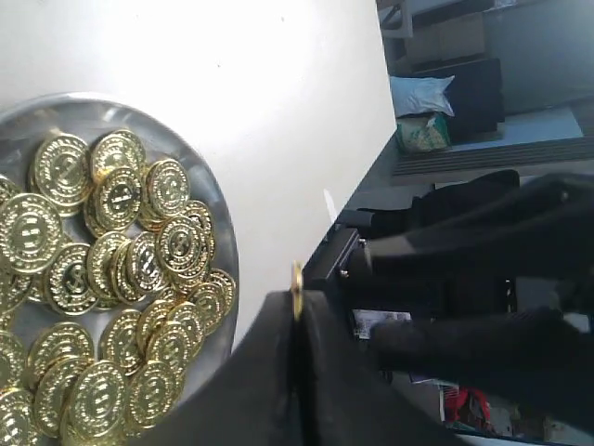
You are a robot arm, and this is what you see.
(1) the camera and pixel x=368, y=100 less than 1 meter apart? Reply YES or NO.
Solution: YES
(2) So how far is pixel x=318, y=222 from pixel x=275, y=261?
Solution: 0.107 meters
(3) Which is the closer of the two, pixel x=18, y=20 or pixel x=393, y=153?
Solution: pixel x=18, y=20
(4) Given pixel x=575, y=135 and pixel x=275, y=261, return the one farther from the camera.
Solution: pixel x=575, y=135
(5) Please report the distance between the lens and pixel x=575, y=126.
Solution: 2.995 meters
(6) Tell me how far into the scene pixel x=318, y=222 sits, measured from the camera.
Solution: 0.498 meters
